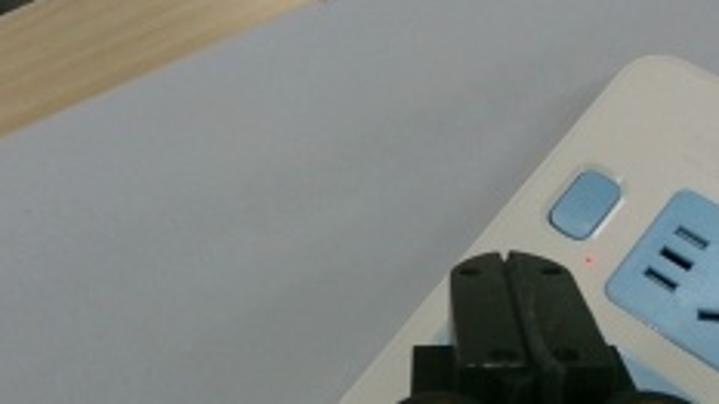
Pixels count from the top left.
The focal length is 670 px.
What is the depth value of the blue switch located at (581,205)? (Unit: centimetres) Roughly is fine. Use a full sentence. Measured from the camera, the blue switch located at (581,205) is 16 centimetres away.
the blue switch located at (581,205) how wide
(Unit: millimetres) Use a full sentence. For the blue switch located at (581,205), the width is 12 millimetres.
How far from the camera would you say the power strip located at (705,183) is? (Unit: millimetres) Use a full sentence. From where the picture was taken, the power strip located at (705,183) is about 158 millimetres away.
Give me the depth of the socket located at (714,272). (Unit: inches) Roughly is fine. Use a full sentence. The socket located at (714,272) lies at roughly 6 inches from the camera.
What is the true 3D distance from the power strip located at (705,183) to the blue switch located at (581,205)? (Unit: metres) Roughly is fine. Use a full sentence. The distance separating the power strip located at (705,183) and the blue switch located at (581,205) is roughly 0.03 metres.
